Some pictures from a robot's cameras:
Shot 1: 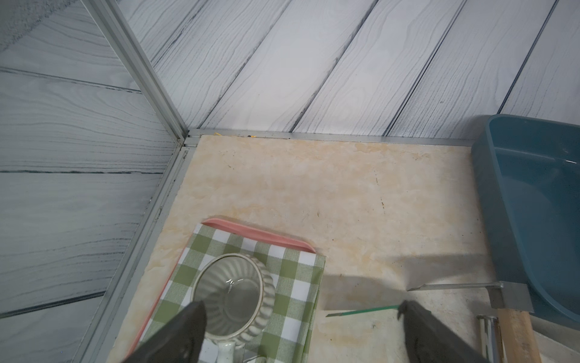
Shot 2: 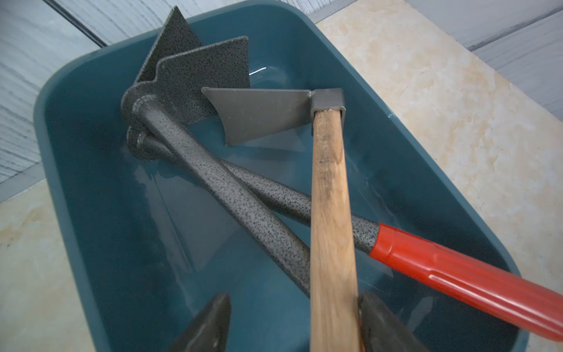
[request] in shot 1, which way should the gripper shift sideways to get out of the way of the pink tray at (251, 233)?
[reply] right
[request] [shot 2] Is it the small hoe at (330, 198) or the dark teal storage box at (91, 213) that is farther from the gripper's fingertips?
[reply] the dark teal storage box
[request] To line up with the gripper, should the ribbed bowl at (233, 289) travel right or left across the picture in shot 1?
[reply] right
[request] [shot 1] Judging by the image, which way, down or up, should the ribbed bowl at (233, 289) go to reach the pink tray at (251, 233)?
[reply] up
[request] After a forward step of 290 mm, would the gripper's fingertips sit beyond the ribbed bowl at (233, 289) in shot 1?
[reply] yep
